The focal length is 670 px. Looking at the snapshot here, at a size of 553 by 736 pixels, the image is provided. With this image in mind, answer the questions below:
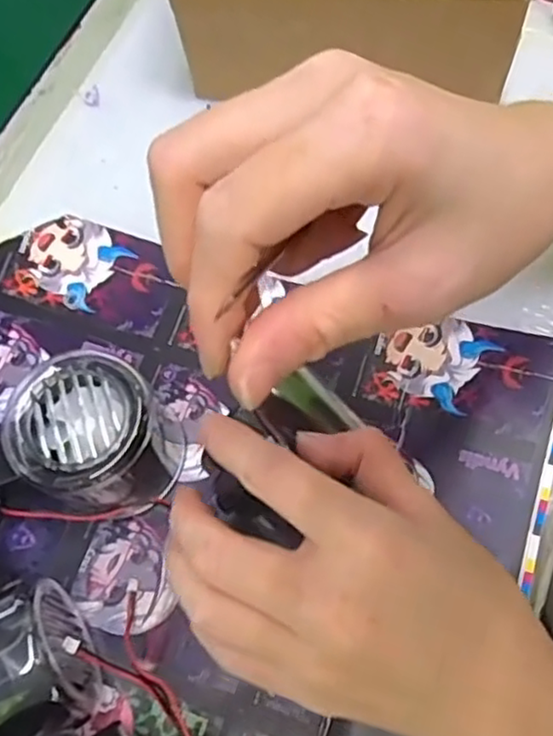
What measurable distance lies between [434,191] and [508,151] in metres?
0.029

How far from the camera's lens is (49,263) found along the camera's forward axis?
1.109ft

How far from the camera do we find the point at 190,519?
20.4 centimetres

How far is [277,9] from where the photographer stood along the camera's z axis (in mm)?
317

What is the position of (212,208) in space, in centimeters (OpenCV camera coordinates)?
(-1.3, -3.3, 14.1)

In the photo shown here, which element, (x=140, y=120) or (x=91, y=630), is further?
(x=140, y=120)

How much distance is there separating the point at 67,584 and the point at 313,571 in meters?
0.143

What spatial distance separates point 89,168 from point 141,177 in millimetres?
31

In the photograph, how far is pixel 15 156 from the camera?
1.259 feet

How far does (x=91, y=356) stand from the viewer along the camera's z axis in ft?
0.870

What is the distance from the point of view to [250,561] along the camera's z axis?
0.616ft

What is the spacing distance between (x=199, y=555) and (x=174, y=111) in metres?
0.273

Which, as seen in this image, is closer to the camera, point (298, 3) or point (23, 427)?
point (23, 427)

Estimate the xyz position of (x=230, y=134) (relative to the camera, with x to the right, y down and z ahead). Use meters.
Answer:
(-0.010, -0.052, 0.149)

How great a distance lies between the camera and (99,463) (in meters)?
0.248

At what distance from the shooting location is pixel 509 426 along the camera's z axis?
28.2 cm

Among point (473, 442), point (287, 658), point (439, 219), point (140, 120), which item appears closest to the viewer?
point (439, 219)

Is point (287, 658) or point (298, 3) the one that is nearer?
point (287, 658)

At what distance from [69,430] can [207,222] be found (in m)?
0.141

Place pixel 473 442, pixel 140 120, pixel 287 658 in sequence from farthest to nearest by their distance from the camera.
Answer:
pixel 140 120 → pixel 473 442 → pixel 287 658

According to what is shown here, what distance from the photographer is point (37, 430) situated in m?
0.257

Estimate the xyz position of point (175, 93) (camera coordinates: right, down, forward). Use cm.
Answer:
(-5.6, -15.5, 38.2)

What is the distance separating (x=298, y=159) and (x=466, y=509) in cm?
18.8
